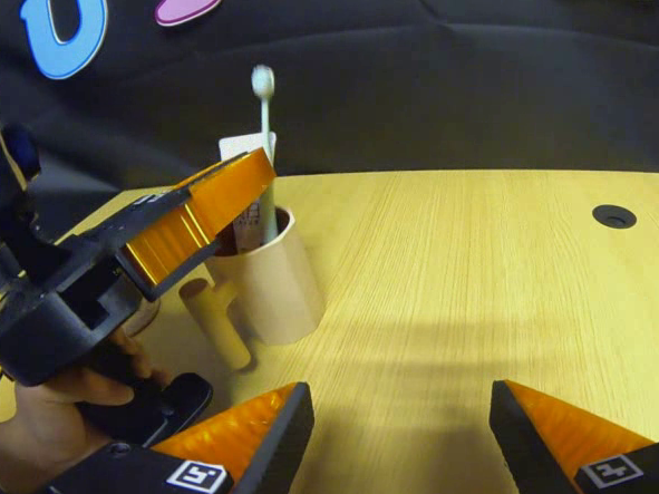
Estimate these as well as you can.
Between the surface at (216, 322) and the wooden desk near (516, 299), the nearer to the camera turns out to be the surface at (216, 322).
Looking at the beige cup near (277, 271) and the surface at (273, 443), what sits nearer the lens is the surface at (273, 443).
The z-distance from the camera to the surface at (348, 106) is 454 mm.
From the camera, the surface at (558, 61) is more distant than the surface at (374, 352) by 44 mm.
The direct distance between the wooden desk near (516, 299) and the beige cup near (277, 271) works out to 197 mm.
The depth of the surface at (451, 298) is 294 mm.
